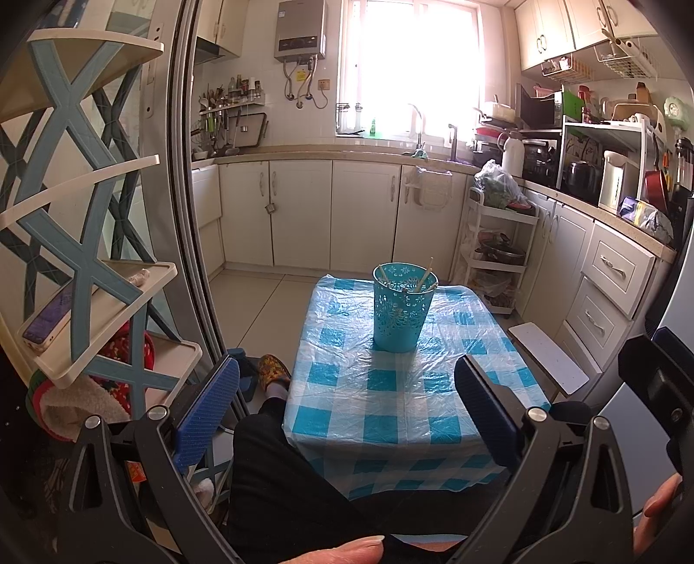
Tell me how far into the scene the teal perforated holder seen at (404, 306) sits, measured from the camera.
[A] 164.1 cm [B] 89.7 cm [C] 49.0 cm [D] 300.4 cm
C
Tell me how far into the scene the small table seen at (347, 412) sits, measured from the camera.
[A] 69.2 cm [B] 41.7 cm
B
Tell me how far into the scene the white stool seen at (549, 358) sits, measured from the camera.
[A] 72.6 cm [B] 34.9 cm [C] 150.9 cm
A
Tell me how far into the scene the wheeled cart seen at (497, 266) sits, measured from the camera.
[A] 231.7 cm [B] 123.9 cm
B
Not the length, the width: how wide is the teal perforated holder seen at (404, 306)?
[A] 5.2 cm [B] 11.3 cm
B
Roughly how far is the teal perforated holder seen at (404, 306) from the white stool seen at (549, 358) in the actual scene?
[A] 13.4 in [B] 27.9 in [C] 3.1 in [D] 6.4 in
B
